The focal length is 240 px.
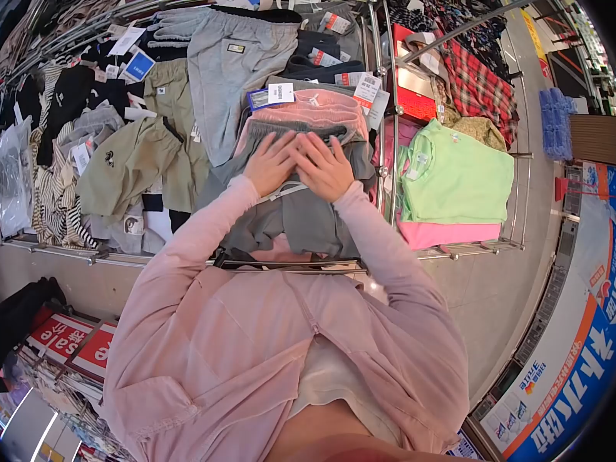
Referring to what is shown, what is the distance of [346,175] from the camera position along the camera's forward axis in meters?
0.433

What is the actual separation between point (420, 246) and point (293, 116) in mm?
477

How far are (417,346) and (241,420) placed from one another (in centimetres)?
21.4

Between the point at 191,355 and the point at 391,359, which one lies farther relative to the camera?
the point at 391,359

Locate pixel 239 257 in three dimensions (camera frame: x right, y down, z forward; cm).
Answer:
(-17.9, 7.1, 60.9)

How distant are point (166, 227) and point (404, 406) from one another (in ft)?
2.094

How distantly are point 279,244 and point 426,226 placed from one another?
1.406 ft

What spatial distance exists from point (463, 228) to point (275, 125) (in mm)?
683

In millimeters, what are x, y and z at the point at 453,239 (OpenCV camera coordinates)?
(494, 35, 692)

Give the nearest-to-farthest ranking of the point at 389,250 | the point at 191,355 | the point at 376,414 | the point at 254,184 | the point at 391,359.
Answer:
1. the point at 376,414
2. the point at 191,355
3. the point at 391,359
4. the point at 389,250
5. the point at 254,184

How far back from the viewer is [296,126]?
45.6cm

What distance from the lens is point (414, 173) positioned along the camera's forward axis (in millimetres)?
585

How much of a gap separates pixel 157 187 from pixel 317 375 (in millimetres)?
592

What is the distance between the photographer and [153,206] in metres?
0.539

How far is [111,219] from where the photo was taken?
0.482 m

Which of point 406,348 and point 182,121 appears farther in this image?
point 182,121

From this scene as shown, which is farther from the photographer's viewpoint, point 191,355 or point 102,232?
point 102,232

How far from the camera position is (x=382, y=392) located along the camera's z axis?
17.4 cm

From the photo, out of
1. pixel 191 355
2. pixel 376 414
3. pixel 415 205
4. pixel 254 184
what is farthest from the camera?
pixel 415 205

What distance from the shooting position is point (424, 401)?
0.170 metres

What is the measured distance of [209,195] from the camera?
0.554 metres

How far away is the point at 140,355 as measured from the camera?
158 millimetres

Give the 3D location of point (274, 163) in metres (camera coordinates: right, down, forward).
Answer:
(-0.064, -0.130, 0.437)
